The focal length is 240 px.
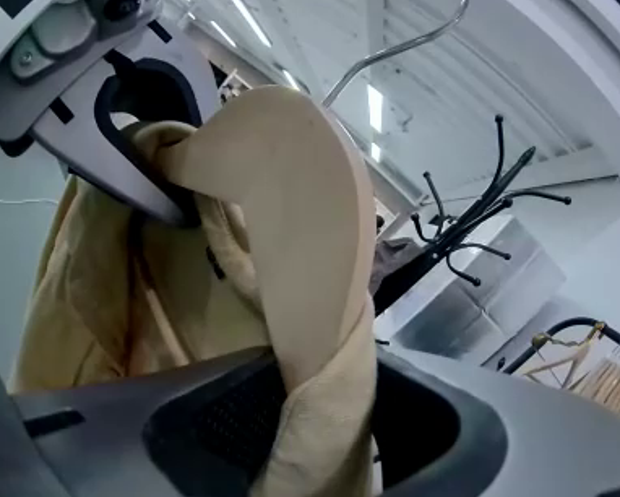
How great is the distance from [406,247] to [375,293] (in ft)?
0.489

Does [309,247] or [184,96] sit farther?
[184,96]

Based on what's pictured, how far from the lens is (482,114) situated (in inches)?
63.87

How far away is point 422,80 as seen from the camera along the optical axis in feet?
6.307

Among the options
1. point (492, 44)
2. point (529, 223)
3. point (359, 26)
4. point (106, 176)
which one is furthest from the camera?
point (359, 26)

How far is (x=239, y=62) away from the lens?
142.28 inches

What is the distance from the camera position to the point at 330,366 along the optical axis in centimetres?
7.3

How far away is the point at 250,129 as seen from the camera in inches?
3.69

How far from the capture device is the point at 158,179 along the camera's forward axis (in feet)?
0.375

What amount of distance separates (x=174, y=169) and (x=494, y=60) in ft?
6.405

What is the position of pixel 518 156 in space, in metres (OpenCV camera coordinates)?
(1.848, -0.783, 1.643)

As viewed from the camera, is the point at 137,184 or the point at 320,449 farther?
the point at 137,184

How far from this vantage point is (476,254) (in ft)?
2.549

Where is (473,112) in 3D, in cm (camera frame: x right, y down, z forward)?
(146.1, -120.4, 172.6)

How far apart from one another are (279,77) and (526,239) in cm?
435.4

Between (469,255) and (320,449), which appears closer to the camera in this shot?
(320,449)

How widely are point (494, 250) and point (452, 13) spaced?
5.104 feet

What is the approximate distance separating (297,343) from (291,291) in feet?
0.058

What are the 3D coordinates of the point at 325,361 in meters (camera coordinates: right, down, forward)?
(0.004, 0.036, 0.075)

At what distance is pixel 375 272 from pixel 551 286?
0.739 meters

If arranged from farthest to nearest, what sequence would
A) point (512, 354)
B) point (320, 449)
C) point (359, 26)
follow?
point (359, 26), point (512, 354), point (320, 449)

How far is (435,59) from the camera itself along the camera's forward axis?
4.970 feet

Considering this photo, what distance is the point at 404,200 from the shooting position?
4.150 m
